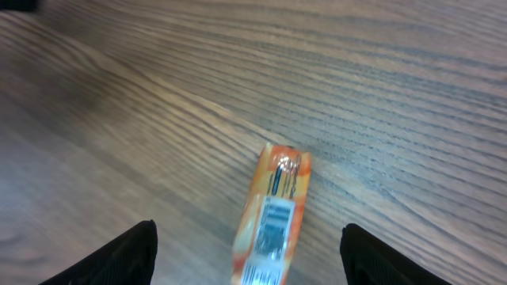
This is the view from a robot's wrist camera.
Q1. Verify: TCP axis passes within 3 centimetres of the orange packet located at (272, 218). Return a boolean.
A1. true

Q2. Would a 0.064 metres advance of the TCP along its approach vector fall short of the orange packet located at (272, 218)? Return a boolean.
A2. false

